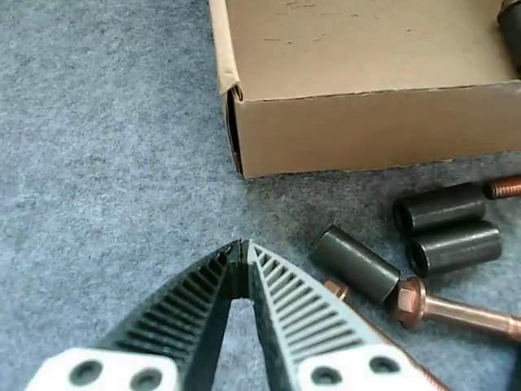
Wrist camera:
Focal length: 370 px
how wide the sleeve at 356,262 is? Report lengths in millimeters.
17 mm
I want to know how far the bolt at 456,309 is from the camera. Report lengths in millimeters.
143 mm
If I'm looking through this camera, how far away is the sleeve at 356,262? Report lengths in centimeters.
14.7 cm
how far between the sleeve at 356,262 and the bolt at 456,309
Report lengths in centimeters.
4.2 cm
